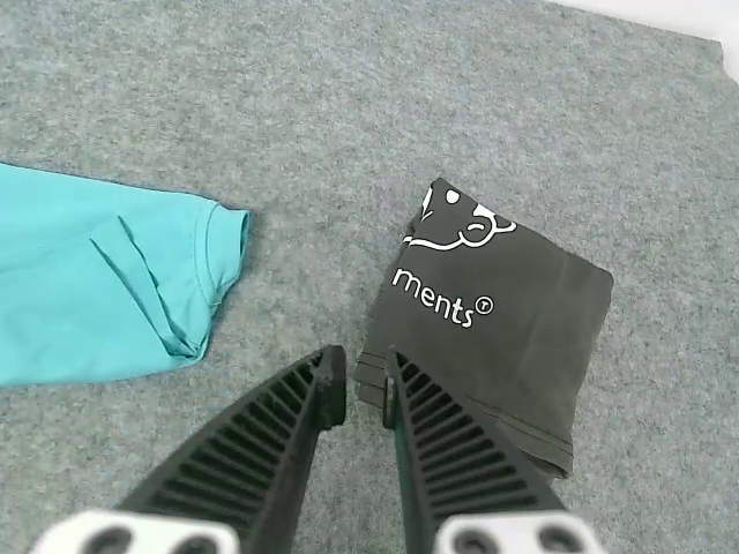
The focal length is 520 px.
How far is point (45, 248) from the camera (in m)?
0.318
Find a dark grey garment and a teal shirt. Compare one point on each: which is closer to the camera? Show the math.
Dark grey garment: pixel (493, 308), depth ~ 36.1 cm
Teal shirt: pixel (117, 271), depth ~ 32.4 cm
Compare the depths: 32.4 < 36.1
Closer: teal shirt
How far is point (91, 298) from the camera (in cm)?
31.5
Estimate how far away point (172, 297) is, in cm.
32.7
